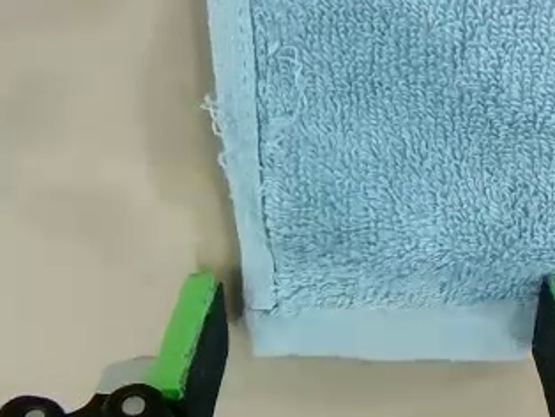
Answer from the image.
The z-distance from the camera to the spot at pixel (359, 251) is 0.144 m.
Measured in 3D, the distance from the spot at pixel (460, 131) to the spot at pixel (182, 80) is 0.057 m.
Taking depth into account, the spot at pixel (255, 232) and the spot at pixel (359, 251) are 0.024 m apart.
